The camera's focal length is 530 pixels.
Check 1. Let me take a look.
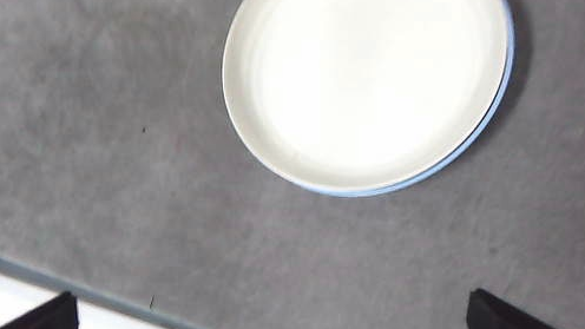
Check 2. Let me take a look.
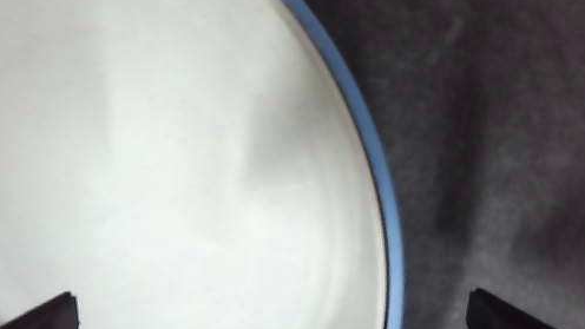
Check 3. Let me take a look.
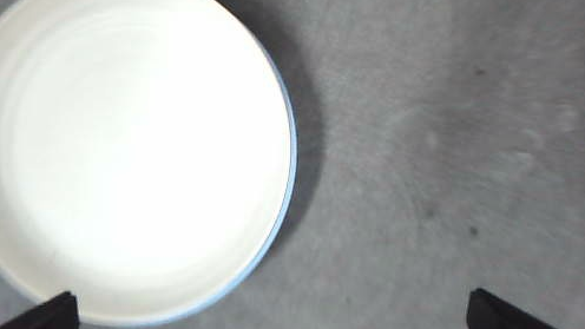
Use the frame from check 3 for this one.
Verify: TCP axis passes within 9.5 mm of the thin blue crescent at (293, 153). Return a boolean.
false
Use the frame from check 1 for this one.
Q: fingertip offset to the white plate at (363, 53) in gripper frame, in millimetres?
69 to the right, 15 up, 308 forward
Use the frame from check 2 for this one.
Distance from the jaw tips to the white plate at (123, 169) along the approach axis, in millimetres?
67
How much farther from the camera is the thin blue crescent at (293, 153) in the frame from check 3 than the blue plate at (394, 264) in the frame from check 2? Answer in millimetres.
170
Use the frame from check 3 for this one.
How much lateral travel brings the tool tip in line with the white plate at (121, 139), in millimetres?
92 to the left
